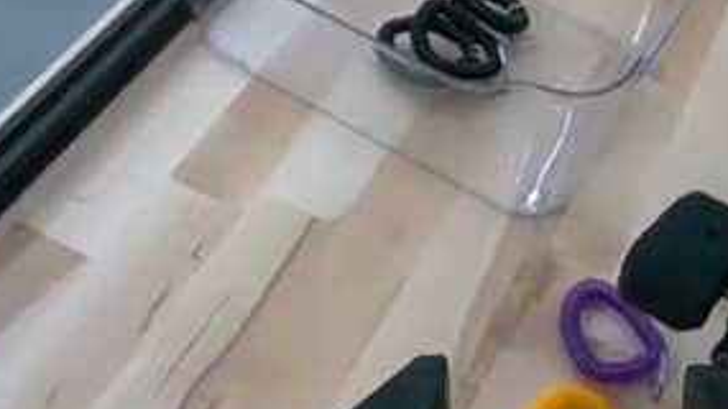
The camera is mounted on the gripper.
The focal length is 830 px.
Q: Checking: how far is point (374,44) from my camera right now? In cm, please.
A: Looks like 48.1 centimeters.
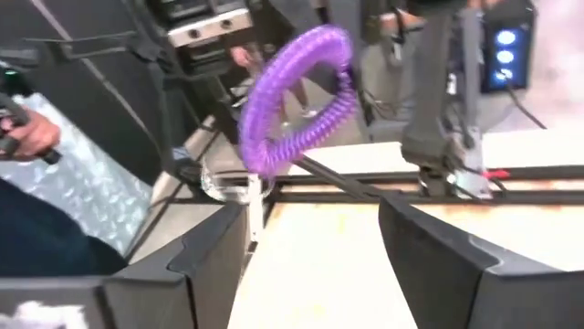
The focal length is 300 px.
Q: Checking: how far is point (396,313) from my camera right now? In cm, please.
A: Looks like 45.1 centimeters.
